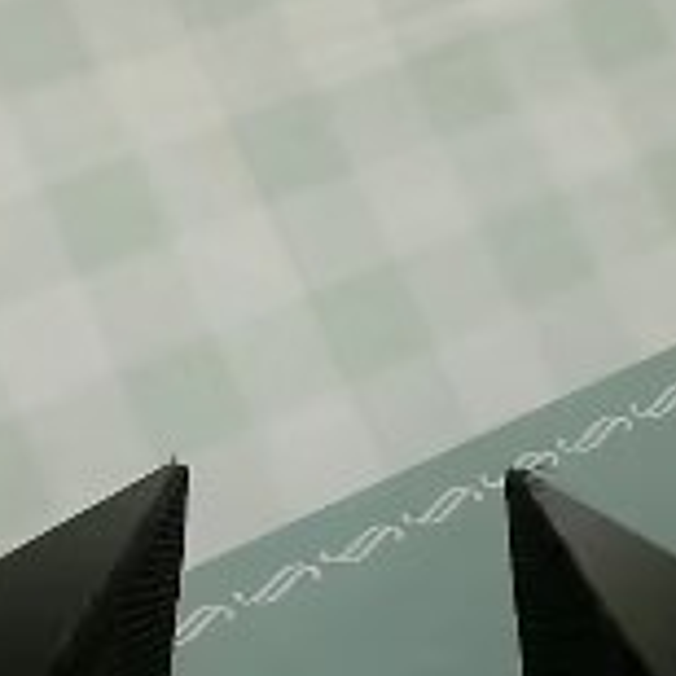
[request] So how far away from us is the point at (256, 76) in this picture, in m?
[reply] Estimated at 0.427 m.
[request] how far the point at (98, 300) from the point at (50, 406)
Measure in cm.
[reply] About 4.3 cm.
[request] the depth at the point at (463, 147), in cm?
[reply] 43.4 cm or so.
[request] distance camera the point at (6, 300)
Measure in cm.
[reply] It's roughly 39.3 cm from the lens.
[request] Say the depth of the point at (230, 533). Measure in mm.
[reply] About 388 mm.
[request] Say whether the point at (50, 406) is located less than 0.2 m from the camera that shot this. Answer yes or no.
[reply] No.
